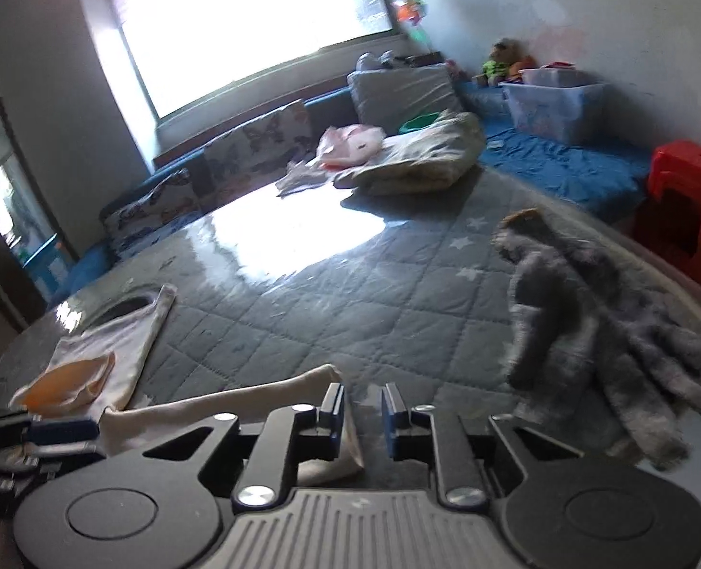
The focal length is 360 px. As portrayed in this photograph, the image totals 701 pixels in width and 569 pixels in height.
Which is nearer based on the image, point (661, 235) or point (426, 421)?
point (426, 421)

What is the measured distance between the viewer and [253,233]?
501mm

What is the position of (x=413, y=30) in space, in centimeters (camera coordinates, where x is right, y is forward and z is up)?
(45.7, 218.7, 195.3)

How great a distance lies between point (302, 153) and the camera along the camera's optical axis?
1825mm

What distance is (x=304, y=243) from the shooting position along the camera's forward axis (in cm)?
41.4

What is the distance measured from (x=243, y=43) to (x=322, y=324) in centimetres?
285.7

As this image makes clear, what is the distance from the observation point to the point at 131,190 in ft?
6.08

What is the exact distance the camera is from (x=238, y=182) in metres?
1.80

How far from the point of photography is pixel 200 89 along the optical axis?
232.1 centimetres

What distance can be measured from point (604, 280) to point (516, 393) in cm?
9.9

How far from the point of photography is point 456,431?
3.07 inches

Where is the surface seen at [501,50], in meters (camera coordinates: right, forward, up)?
(0.774, 1.454, 1.254)

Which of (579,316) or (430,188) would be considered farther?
(430,188)

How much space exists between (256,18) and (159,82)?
0.91m

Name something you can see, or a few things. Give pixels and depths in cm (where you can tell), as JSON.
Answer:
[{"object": "grey fuzzy garment", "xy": [611, 339], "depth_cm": 15.8}, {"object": "plastic bin", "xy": [553, 104], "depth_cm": 111.1}, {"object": "red stool", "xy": [687, 209]}]

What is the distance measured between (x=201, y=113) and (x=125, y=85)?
65.4 centimetres

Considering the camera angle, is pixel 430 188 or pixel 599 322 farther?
pixel 430 188

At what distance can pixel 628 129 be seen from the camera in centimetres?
102.2
